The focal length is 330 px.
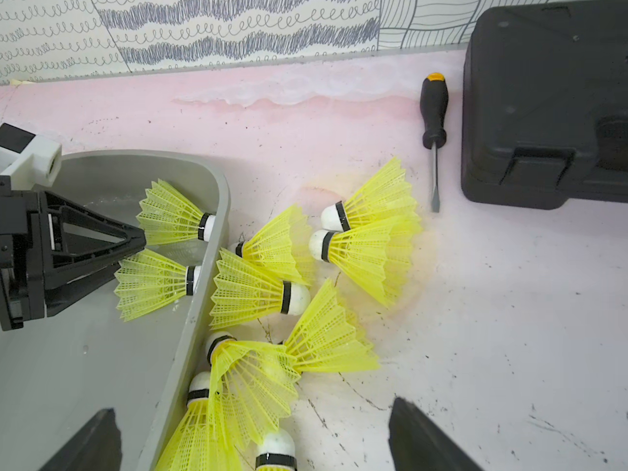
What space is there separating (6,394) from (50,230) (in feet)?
0.593

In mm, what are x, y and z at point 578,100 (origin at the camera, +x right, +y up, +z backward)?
(188, 92, -282)

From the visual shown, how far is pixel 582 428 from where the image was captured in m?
0.233

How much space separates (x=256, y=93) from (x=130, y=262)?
0.278 m

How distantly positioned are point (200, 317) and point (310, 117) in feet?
0.881

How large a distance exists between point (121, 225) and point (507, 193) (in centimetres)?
31.1

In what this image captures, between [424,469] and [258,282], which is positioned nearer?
[424,469]

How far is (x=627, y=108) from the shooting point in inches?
10.79

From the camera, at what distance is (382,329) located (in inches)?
10.55

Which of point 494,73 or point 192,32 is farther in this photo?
point 192,32

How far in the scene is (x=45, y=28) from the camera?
1.546ft

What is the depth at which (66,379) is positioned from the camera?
0.254 metres

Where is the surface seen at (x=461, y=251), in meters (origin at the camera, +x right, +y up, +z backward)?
(0.117, -0.012, -0.297)

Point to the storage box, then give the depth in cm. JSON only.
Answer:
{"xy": [16, 408], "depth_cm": 24.3}

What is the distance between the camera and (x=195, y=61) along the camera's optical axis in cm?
50.4

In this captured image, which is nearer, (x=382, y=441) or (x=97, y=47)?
(x=382, y=441)

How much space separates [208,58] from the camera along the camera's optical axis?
499 mm

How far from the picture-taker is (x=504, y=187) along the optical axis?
290 mm
